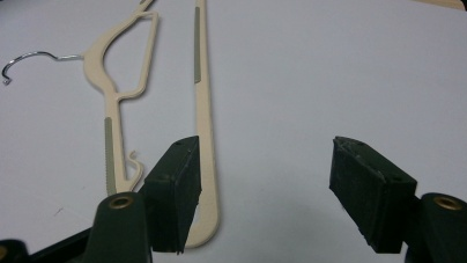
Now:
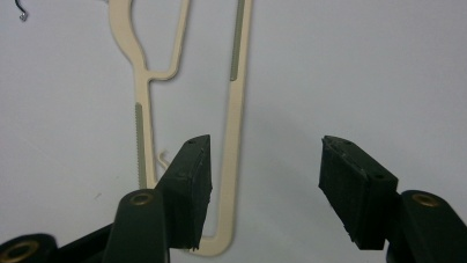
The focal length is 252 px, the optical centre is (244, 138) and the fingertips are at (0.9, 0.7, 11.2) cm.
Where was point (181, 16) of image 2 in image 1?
[147, 54]
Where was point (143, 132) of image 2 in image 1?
[113, 141]
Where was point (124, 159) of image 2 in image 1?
[91, 168]
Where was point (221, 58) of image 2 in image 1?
[185, 72]
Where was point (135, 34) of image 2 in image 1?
[106, 72]
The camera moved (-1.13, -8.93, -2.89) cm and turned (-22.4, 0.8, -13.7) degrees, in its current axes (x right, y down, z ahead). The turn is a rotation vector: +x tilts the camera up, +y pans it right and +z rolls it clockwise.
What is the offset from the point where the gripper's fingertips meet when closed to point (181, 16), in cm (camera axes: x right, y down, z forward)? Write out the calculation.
Same point in image 1: (147, 54)
Lens distortion: small
With the camera's turn undone = (147, 54) rotated by (22.4, -0.8, 13.7) degrees = (158, -110)
Disparity in y = -110 − 16 = -126 px
Pixels from centre = -110 − 138 = -248 px
Depth = (focal length × move down − pixels from centre × move ahead) ÷ disparity = (252 × (-8.93) − (-248) × (-2.89)) ÷ (-126) = (-2250.36 − 716.72) ÷ (-126) = -2967.08 ÷ (-126) = 23.5 cm
Right of the camera = (x − centre x) × depth ÷ focal length = (181 − 244) × 23.5 ÷ 252 = -5.9 cm
Down from the camera = (y − centre y) × depth ÷ focal length = (16 − 138) × 23.5 ÷ 252 = -11.4 cm
Offset = (right, down, depth) − fingertips = (-5.9, -11.4, 23.5) − (0.9, 0.7, 11.2) = (-6.8, -12.1, 12.3) cm
Would closing now pinch that exact spot? no
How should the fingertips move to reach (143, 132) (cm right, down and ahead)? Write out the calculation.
Same point in image 1: (113, 141)
Lens distortion: small
With the camera's turn undone = (113, 141) rotated by (22.4, -0.8, 13.7) degrees = (111, 1)
Disparity in y = 1 − 132 = -131 px
Pixels from centre = 1 − 138 = -137 px
Depth = (focal length × move down − pixels from centre × move ahead) ÷ disparity = (252 × (-8.93) − (-137) × (-2.89)) ÷ (-131) = (-2250.36 − 395.93) ÷ (-131) = -2646.29 ÷ (-131) = 20.2 cm
Right of the camera = (x − centre x) × depth ÷ focal length = (143 − 244) × 20.2 ÷ 252 = -8.1 cm
Down from the camera = (y − centre y) × depth ÷ focal length = (132 − 138) × 20.2 ÷ 252 = -0.5 cm
Offset = (right, down, depth) − fingertips = (-8.1, -0.5, 20.2) − (0.9, 0.7, 11.2) = (-9.0, -1.2, 9.0) cm
Would closing now pinch that exact spot? no
